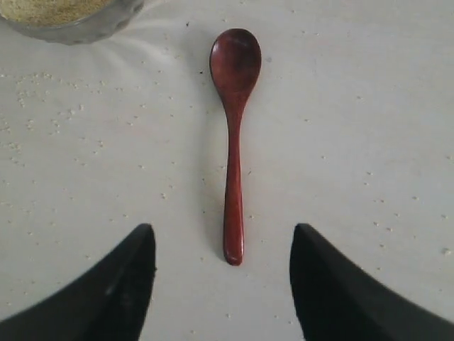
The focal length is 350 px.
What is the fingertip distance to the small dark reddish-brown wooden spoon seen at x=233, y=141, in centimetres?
15.7
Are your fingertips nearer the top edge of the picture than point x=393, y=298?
yes
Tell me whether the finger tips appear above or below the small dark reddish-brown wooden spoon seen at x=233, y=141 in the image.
below
